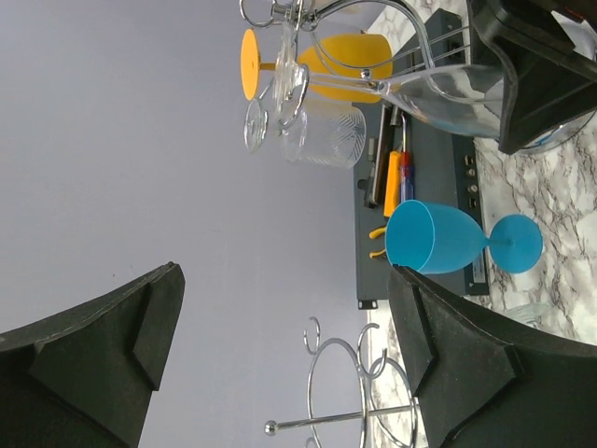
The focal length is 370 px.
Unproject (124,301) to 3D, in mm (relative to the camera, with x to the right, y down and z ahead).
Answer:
(-51, 21, 104)

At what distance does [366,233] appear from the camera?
0.71 meters

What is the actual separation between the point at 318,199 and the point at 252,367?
14.26 inches

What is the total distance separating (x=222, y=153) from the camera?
0.73 meters

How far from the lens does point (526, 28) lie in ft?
0.60

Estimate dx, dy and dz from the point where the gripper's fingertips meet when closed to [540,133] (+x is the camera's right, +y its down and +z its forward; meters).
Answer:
(0.177, -0.087, 0.109)

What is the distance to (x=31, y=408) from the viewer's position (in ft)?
0.23

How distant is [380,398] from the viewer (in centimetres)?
70.9

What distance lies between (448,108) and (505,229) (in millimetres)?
261

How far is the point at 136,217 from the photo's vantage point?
655 millimetres

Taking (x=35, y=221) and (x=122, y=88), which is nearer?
(x=35, y=221)

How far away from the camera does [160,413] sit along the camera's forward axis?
612 mm

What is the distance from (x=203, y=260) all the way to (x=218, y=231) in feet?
0.21

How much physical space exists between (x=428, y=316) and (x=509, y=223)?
42.4 centimetres

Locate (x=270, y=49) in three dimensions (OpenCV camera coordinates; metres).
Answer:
(-0.071, -0.401, 0.816)

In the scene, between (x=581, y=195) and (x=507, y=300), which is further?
(x=507, y=300)

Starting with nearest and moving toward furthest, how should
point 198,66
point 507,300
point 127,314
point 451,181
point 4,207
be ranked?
point 127,314
point 507,300
point 451,181
point 4,207
point 198,66

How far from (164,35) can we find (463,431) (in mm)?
845

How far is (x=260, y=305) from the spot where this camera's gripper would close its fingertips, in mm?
576

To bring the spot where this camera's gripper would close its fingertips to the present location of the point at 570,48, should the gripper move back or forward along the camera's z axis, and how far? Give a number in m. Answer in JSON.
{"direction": "forward", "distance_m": 0.042}

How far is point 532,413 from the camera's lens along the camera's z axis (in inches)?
2.45

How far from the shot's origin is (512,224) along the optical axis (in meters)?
0.46

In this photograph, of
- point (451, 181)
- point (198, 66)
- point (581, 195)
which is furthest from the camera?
point (198, 66)

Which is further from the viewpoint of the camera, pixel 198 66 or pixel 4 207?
pixel 198 66

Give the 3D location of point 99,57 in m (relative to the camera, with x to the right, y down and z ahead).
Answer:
(-0.381, -0.322, 0.682)

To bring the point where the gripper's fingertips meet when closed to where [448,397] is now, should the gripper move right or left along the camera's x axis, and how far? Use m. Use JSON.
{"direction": "right", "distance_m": 0.046}
